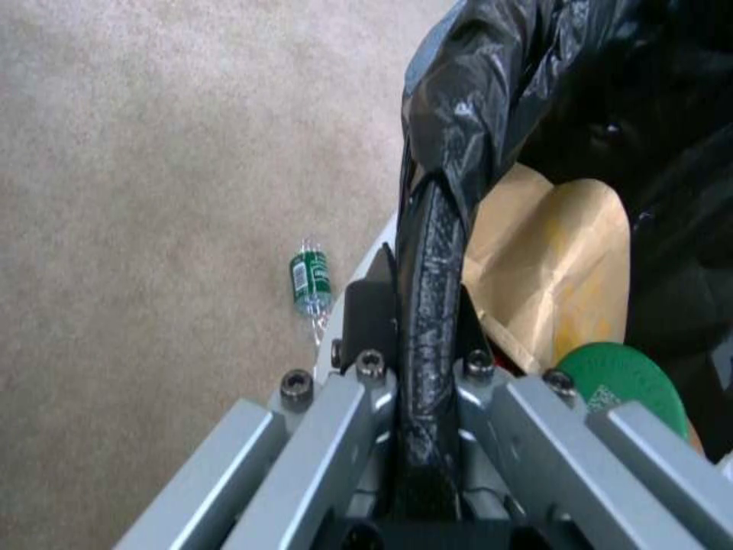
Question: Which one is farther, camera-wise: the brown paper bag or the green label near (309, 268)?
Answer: The green label.

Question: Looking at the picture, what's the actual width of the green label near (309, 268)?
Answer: 2 inches.

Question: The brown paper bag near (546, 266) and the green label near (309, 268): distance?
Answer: 18 inches.

